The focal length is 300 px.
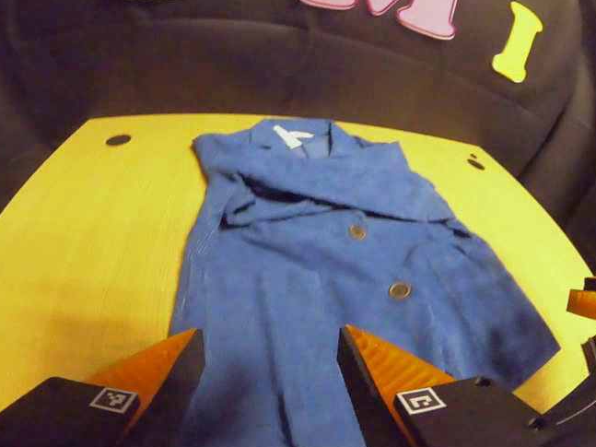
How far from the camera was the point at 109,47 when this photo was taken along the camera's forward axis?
37.1cm

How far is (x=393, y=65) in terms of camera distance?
54.1 centimetres

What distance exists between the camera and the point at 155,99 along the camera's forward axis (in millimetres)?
497

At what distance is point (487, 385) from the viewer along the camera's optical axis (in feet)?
0.229

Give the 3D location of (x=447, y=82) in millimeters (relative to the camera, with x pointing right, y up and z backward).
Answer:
(361, 378, -560)

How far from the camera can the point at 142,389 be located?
73 mm

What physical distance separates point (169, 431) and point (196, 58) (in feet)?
1.959

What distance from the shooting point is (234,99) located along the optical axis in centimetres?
54.7

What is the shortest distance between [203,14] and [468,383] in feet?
2.017

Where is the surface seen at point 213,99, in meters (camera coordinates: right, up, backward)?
(-0.166, 0.289, -0.532)

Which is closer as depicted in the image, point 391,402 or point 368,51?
point 391,402

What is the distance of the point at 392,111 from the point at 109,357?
2.418ft

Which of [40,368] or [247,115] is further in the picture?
[247,115]

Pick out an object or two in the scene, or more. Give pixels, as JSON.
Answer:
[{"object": "wooden table", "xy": [68, 262]}, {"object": "white label", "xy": [289, 136]}, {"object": "blue buttoned garment", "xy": [317, 280]}]

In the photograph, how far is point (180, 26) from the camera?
0.387 m

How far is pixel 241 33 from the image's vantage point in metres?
0.431

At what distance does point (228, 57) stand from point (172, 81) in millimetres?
122

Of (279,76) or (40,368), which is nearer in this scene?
(40,368)
